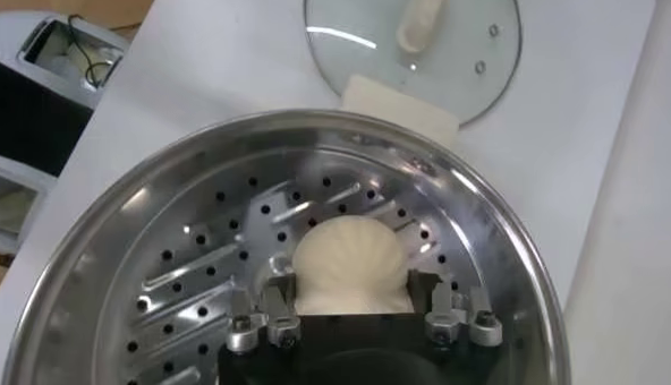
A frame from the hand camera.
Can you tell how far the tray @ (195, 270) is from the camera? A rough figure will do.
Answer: 26 centimeters
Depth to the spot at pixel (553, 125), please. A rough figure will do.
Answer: 47 centimeters
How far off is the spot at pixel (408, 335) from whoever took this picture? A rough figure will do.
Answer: 15 centimeters
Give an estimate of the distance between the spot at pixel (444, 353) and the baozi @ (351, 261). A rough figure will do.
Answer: 10 centimeters
